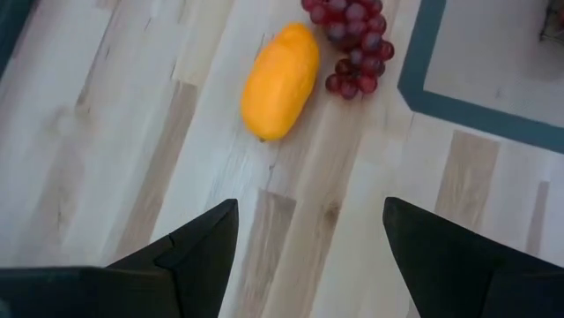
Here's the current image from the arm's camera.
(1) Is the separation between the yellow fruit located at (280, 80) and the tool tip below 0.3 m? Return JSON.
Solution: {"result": true}
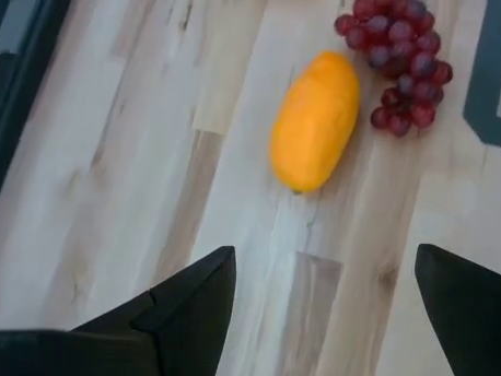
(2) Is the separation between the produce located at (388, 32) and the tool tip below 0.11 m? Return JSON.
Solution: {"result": false}
